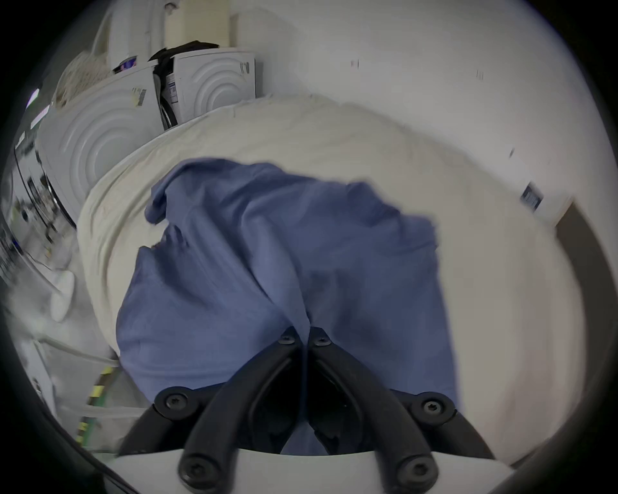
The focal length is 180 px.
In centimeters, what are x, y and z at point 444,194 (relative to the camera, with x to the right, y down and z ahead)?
(25.3, -10.0, 27.4)

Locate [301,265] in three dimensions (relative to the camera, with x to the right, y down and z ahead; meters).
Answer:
(-0.007, 0.015, 0.161)

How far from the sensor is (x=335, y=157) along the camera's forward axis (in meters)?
0.297

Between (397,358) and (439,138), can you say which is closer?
(397,358)

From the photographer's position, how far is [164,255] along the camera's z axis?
15.0 centimetres

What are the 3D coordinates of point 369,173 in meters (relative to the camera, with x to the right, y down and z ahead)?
(0.099, -0.122, 0.276)

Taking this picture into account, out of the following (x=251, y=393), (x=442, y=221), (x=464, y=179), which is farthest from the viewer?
(x=464, y=179)

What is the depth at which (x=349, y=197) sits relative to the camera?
0.644 feet

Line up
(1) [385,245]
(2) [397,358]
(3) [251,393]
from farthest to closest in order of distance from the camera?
(1) [385,245], (2) [397,358], (3) [251,393]

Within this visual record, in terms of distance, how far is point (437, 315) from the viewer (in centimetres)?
14.9

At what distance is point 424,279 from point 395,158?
28.4cm

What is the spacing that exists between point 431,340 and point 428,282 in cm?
6.1

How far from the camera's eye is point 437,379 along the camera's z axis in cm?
11.3

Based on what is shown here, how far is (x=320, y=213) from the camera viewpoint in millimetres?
189

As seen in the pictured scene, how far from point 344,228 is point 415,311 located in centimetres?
11.1

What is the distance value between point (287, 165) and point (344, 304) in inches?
8.82

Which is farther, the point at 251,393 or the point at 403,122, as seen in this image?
the point at 403,122

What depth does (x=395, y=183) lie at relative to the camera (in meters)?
0.268

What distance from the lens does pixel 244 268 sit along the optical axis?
0.146 meters

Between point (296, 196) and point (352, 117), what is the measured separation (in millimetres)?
548

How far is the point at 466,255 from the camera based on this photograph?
0.643ft

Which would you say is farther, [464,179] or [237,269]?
[464,179]

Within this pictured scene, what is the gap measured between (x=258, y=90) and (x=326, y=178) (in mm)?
1299
